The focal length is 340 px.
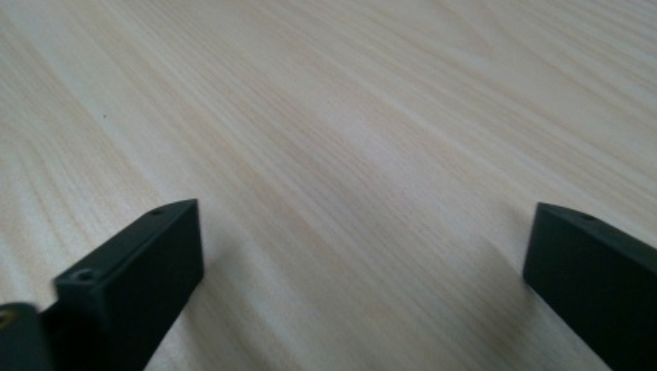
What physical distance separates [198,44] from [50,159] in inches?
2.73

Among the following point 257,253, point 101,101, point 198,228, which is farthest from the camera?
point 101,101

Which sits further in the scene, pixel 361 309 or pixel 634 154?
pixel 634 154

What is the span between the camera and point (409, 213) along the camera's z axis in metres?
0.108

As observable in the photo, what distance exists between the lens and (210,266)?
100 millimetres

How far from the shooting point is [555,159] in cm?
11.8

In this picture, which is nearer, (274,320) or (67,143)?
(274,320)

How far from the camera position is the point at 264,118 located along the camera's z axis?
12.3 cm

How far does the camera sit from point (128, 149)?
0.117 meters

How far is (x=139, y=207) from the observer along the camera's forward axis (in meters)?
0.108

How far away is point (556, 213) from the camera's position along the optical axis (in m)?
0.076

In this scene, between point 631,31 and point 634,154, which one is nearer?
point 634,154

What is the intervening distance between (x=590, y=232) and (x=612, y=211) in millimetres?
59

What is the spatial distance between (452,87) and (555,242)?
2.99 inches

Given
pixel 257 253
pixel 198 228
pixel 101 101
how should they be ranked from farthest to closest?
pixel 101 101 → pixel 257 253 → pixel 198 228

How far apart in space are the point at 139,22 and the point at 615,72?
201 mm

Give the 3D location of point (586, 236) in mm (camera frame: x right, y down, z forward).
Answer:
(52, 10, 68)

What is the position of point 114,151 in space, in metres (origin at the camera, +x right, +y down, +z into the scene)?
(-0.075, -0.012, 0.117)

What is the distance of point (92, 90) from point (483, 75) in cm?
15.3

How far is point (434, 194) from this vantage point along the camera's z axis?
0.365 feet

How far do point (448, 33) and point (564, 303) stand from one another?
11.6cm

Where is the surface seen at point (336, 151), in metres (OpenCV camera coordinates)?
(0.003, -0.012, 0.118)

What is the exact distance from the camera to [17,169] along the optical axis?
0.373 feet
